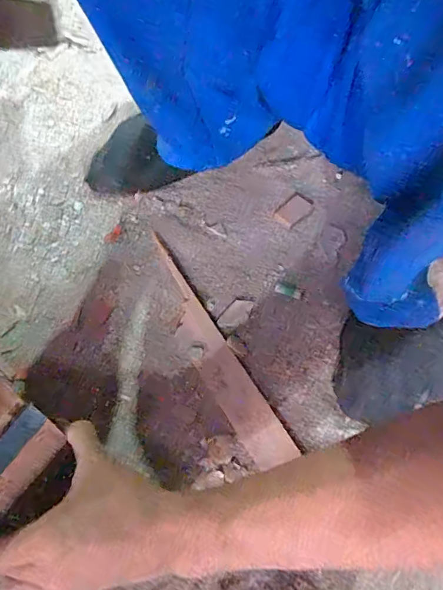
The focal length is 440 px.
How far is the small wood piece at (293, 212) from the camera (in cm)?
46.7
